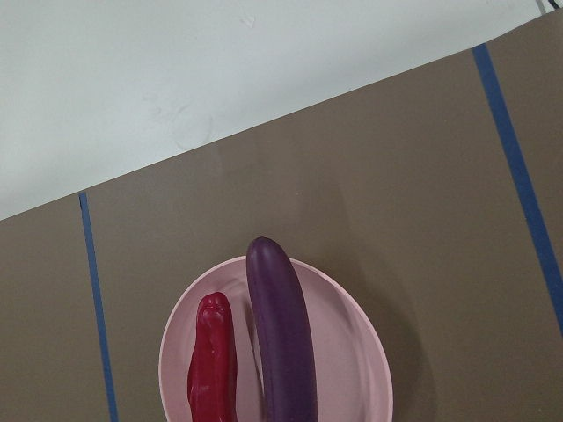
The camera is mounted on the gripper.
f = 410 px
Comparing the point at (68,50) with the point at (105,301), the nearer to the camera is the point at (105,301).
Comparing the point at (54,114) with the point at (262,40), the nearer to the camera is the point at (262,40).
Comparing the point at (478,251) with the point at (259,363), the nearer to the camera is the point at (478,251).
The point at (228,266) lies at roughly 34.4cm from the camera.
The vector from the point at (478,251) to the point at (259,363) has a length of 19.9cm.
